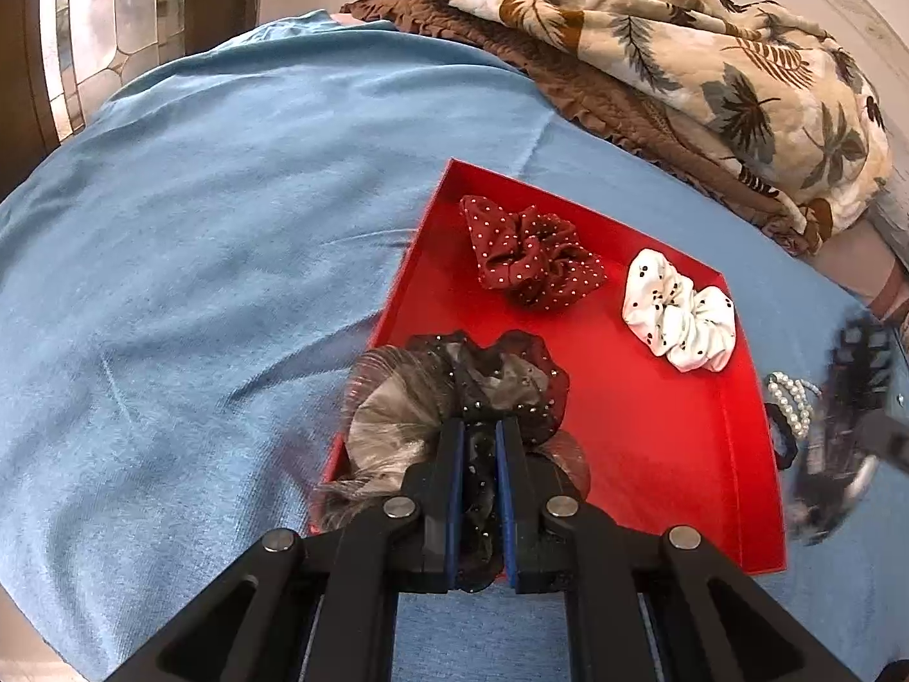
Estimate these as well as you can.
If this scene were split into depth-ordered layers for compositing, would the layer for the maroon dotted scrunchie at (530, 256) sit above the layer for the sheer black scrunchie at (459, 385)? no
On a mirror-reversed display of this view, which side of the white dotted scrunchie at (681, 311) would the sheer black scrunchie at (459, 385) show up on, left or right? right
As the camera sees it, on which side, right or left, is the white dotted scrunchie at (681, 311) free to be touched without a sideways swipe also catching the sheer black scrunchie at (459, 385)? right
